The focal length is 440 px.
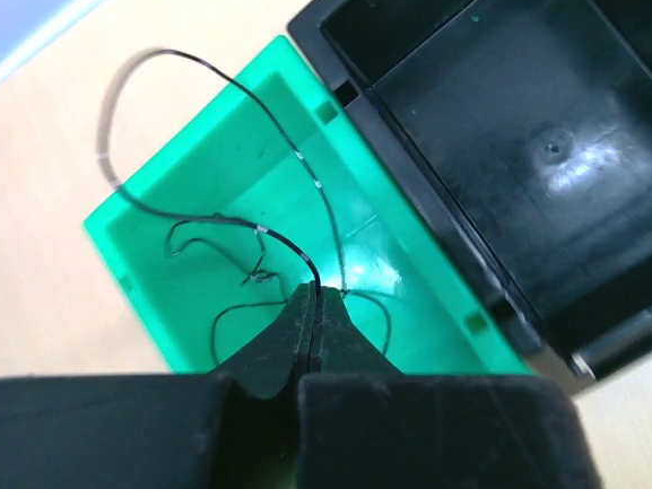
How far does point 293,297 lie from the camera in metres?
0.13

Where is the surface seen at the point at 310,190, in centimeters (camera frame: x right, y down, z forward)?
(-0.9, -3.0, 24.5)

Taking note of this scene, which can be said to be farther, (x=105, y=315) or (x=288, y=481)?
(x=105, y=315)

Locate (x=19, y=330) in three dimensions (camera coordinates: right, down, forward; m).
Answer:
(-0.227, 0.064, 0.330)

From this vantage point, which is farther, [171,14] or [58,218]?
[58,218]

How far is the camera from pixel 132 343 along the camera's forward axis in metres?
0.30

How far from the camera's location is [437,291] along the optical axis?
0.15 m

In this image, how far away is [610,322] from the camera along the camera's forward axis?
6.70 inches

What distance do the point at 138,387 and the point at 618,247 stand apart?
8.76 inches

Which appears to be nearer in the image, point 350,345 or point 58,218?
point 350,345

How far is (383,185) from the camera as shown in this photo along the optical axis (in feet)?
0.51

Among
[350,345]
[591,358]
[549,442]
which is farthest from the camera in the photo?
[591,358]

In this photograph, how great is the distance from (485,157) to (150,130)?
20.1 cm

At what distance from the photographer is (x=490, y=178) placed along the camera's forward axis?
0.21 meters

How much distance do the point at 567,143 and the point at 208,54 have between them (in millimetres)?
203

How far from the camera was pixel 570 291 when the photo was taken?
0.678ft

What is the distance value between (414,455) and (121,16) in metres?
0.33

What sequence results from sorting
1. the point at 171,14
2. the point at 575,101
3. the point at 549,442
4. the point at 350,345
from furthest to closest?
the point at 171,14 > the point at 575,101 > the point at 350,345 > the point at 549,442

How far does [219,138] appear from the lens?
0.19m

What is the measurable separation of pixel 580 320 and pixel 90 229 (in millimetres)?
221

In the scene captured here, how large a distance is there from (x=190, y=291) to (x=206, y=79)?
13.0 centimetres

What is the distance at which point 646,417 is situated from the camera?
203 mm

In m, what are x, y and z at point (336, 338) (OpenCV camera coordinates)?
(0.002, 0.020, 0.094)
